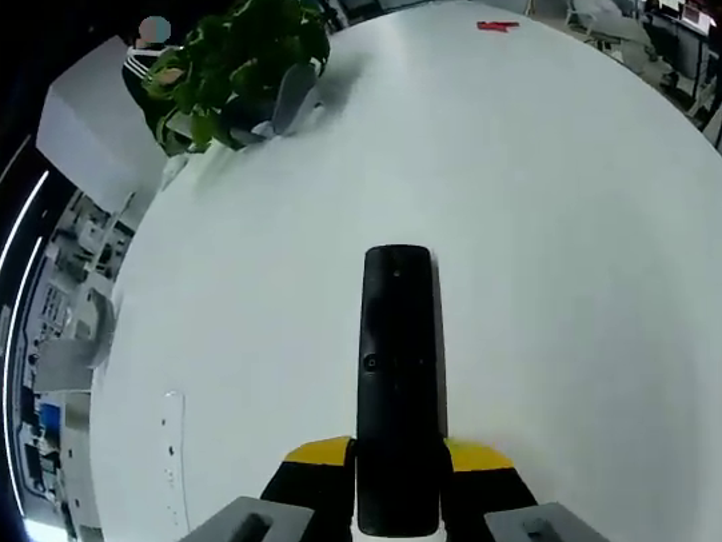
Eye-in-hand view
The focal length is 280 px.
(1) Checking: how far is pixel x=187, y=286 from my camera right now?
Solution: 11.6 inches.
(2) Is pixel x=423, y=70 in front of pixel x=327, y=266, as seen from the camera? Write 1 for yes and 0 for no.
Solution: 0
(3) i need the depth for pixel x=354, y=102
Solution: 13.3 inches.
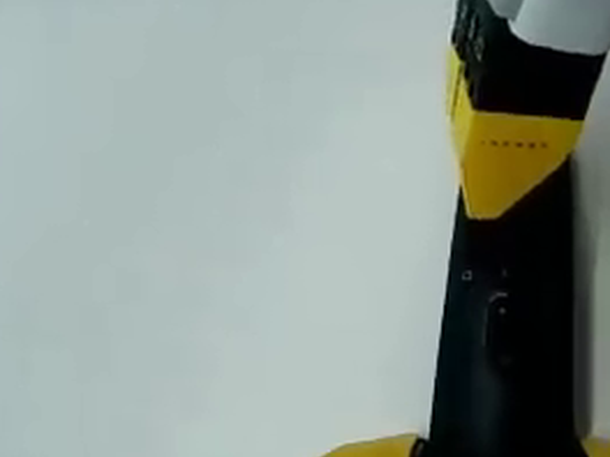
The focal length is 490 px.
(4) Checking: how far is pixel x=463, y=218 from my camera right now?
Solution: 5.7 inches.
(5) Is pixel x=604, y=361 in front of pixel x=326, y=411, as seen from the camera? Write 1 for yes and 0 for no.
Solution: 1
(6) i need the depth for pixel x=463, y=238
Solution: 5.6 inches.
